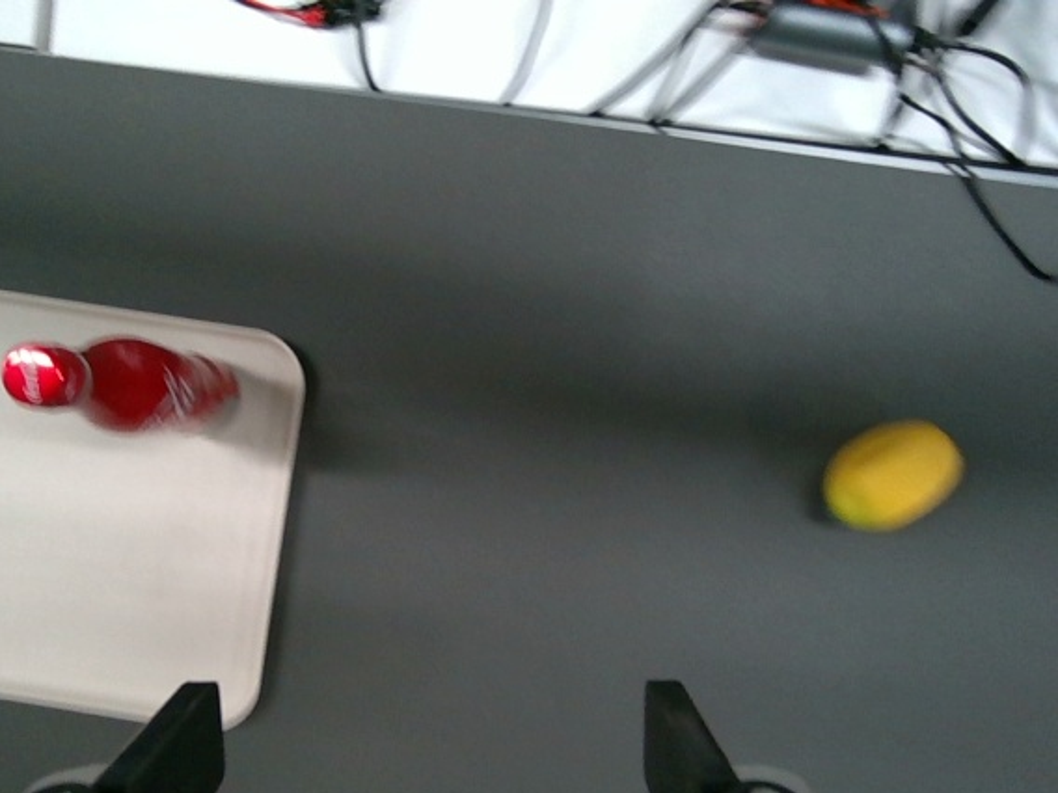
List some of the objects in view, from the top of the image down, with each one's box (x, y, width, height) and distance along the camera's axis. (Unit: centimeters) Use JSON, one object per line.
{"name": "red soda bottle", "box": [2, 337, 236, 95], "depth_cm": 34.7}
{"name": "yellow mango", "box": [823, 421, 140, 111], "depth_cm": 43.9}

